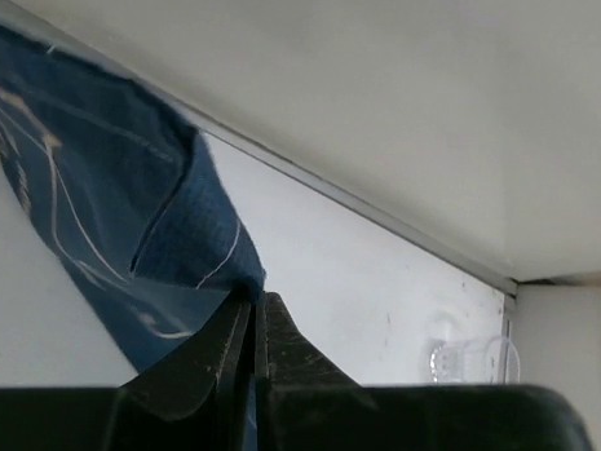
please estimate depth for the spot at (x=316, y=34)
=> Approximately 0.421 m
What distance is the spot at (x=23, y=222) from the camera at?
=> Approximately 0.422 m
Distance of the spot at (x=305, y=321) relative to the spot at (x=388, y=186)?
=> Approximately 0.201 m
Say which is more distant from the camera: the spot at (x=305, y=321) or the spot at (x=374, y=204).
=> The spot at (x=374, y=204)
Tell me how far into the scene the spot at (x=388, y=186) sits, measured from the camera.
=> Approximately 0.650 m
